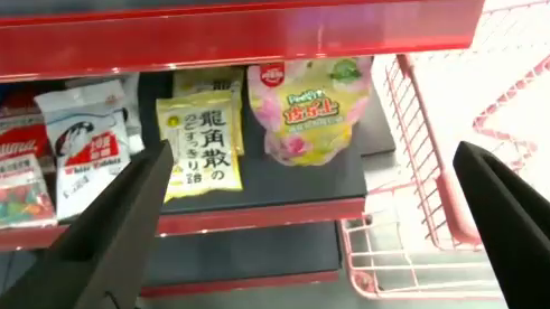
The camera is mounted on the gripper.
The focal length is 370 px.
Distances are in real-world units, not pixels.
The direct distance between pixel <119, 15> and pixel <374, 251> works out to 94.5 cm.
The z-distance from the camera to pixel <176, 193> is 59.7 cm.
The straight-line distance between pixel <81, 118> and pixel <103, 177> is 11.2 cm.
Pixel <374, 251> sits 101.9 cm from the camera.
